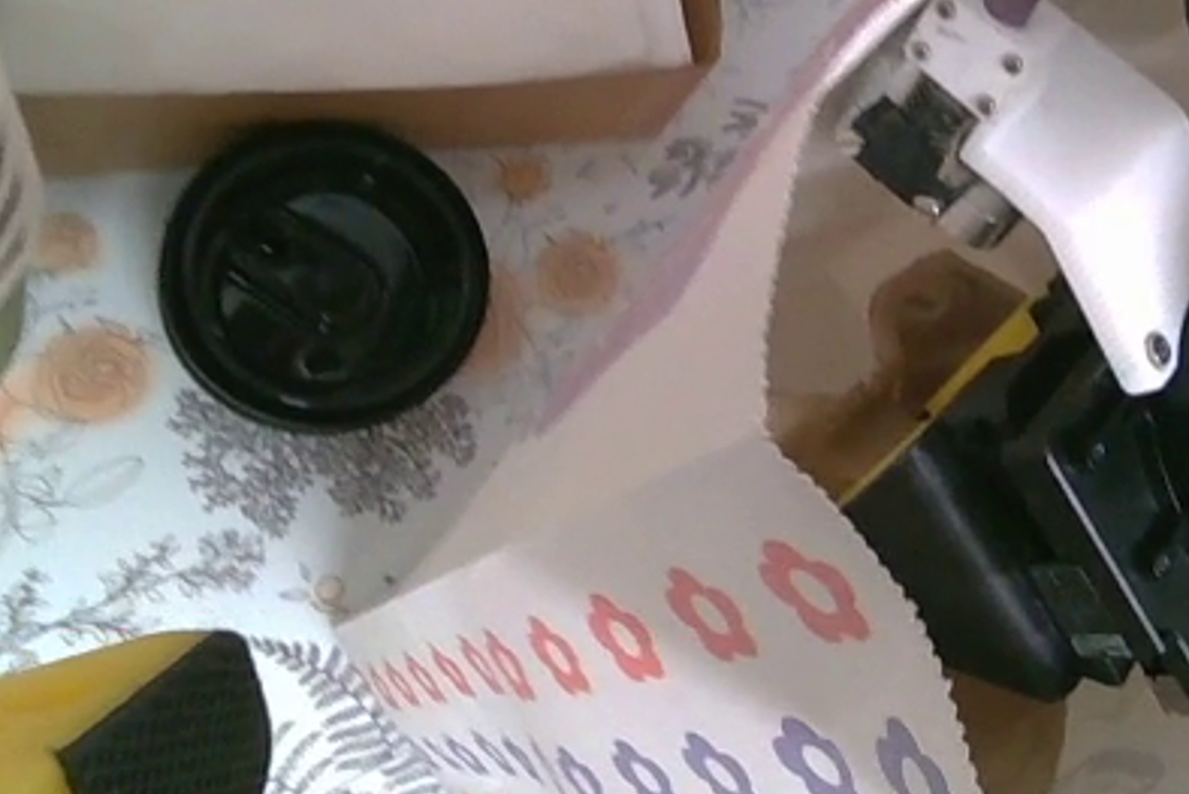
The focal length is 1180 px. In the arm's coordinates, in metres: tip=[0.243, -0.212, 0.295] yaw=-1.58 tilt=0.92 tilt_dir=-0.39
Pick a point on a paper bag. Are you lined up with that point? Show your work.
Paper bag: pixel (698, 686)
Going straight down, the gripper lands at: (349, 709)
Gap right in the picture ~ 0.015 m
Gap up in the picture ~ 0.000 m
Picture right, in the arm's axes = (cos(yaw), sin(yaw)) = (cos(-1.58), sin(-1.58)) = (-0.009, -1.000)
Picture up, in the arm's axes = (-sin(yaw), cos(yaw)) = (1.000, -0.009)
Move = gap right * picture right + gap up * picture up = 0.015 * (-0.009, -1.000) + 0.000 * (1.000, -0.009) = (0.000, -0.015) m
Target = tip + move = (0.243, -0.212) + (0.000, -0.015) = (0.243, -0.227) m
Distance to move = sqrt(0.000**2 + (-0.015)**2) = 0.015 m
Lined up (within 0.02 m)? 0.015 < 0.02, so yes
